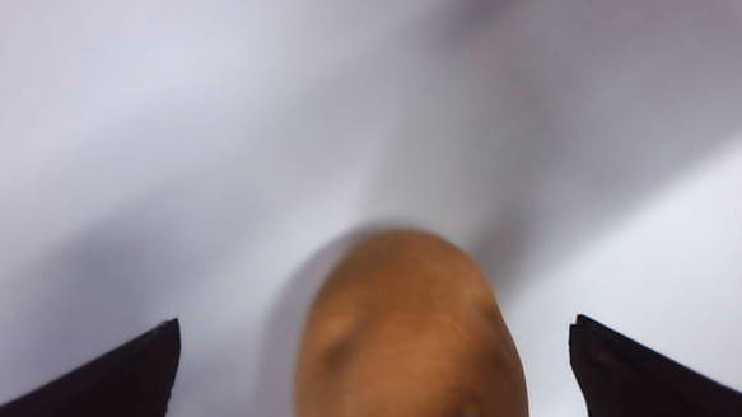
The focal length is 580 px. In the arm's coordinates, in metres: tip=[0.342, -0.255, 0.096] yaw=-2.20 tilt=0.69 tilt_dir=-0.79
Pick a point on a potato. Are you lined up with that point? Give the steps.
Potato: pixel (409, 379)
Going straight down, the gripper lands at: (365, 348)
Gap right in the image ~ 0.011 m
Gap up in the image ~ -0.008 m
Image right, in the arm's axes = (cos(yaw), sin(yaw)) = (cos(-2.20), sin(-2.20)) = (-0.589, -0.808)
Image up, in the arm's axes = (-sin(yaw), cos(yaw)) = (0.808, -0.589)
Move = gap right * image right + gap up * image up = 0.011 * (-0.589, -0.808) + (-0.008) * (0.808, -0.589) = (-0.013, -0.004) m
Target = tip + move = (0.342, -0.255) + (-0.013, -0.004) = (0.329, -0.259) m
Distance to move = sqrt((-0.013)**2 + (-0.004)**2) = 0.014 m
Lined up (within 0.02 m)? 0.014 < 0.02, so yes
